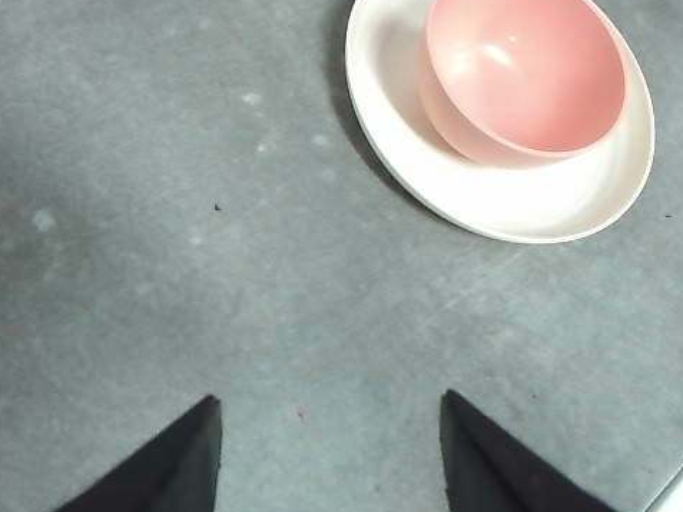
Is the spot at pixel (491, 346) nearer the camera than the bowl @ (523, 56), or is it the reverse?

The spot at pixel (491, 346)

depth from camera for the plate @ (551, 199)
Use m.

0.398 metres

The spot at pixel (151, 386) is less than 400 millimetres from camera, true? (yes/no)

Yes

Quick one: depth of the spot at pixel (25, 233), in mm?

295 millimetres

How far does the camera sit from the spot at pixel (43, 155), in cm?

31.0 centimetres

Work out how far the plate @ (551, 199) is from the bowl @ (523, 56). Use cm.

9.2 centimetres

